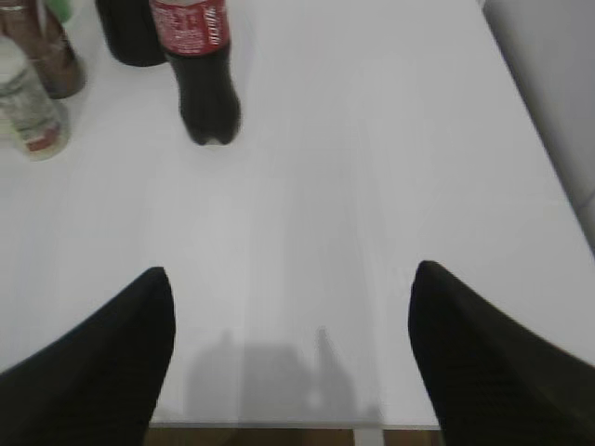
Which is further off, the cola at (201,66) or the surface at (415,51)?
The surface at (415,51)

Which is further off, the surface at (263,302) or the surface at (251,185)?
The surface at (251,185)

Which is further off, the surface at (142,13) or the surface at (564,347)?
The surface at (142,13)

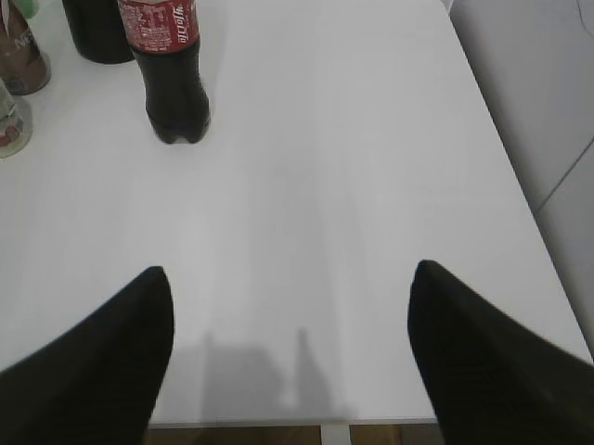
Which is further off, the cola at (172,65) or the white table at (353,185)?
The white table

Which is further off, the surface at (138,385) or the surface at (259,302)?
The surface at (259,302)

Which is further off, the surface at (496,156) or the surface at (167,267)?
The surface at (496,156)

